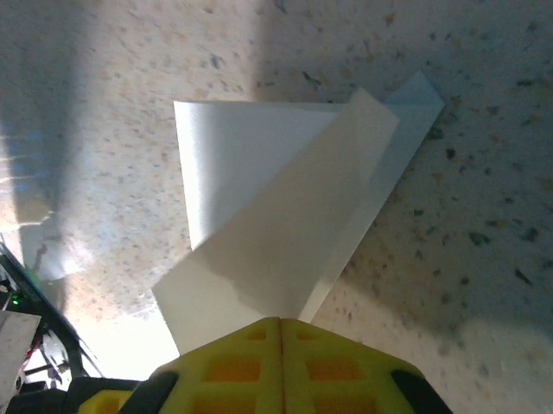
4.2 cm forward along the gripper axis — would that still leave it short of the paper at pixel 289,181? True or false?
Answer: false
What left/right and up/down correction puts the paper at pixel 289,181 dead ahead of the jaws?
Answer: right 0.2 cm, then up 3.6 cm
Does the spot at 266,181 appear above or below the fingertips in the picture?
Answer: above
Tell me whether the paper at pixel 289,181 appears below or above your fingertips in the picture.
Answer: above
